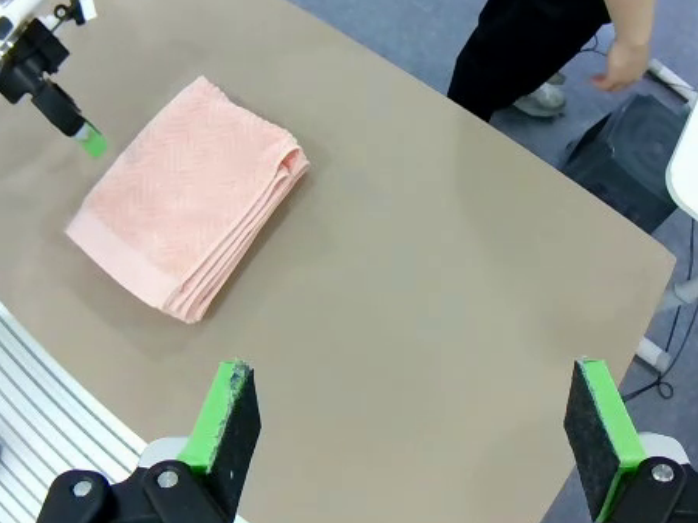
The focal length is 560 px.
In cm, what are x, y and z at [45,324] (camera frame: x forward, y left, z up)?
(65.4, 39.6, -8.6)

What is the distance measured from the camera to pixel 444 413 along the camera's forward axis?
2.113 ft

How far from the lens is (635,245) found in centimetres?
70.6

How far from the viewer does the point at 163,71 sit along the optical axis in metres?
0.75

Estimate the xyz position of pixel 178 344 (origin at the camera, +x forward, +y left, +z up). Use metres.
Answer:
(0.655, 0.207, -0.102)

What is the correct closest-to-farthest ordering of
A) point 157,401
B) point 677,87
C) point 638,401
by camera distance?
1. point 157,401
2. point 638,401
3. point 677,87

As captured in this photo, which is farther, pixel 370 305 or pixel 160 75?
pixel 160 75

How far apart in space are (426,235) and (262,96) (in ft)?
0.96

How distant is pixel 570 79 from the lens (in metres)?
1.82

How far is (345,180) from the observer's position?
28.02 inches

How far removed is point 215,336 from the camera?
25.94 inches

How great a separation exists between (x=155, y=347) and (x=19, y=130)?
39.5 cm

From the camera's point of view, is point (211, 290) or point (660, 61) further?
point (660, 61)

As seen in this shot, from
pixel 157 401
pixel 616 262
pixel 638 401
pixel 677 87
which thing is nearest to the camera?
pixel 157 401

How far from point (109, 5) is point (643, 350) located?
1.62 meters

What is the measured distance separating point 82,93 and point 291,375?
504 millimetres

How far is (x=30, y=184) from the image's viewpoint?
2.291 ft

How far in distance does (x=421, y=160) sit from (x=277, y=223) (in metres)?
0.21

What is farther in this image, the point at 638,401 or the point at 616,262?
the point at 638,401

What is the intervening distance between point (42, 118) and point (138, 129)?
6.52 inches

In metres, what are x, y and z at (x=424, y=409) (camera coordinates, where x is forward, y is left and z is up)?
(0.645, -0.088, -0.176)

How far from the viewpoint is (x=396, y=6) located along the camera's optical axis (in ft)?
6.02

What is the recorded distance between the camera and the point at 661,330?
1566 millimetres
